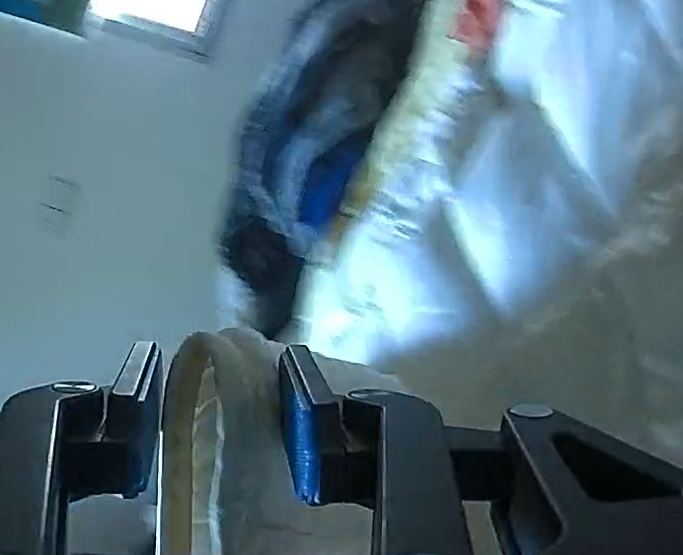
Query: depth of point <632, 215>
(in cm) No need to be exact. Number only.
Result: 16
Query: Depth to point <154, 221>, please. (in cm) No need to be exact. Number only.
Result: 218
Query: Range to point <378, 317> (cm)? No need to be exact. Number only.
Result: 29
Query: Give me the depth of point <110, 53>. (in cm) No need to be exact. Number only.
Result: 210
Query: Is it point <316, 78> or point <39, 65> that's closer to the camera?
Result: point <316, 78>
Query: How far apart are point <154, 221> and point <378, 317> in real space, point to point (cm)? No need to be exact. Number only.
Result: 199
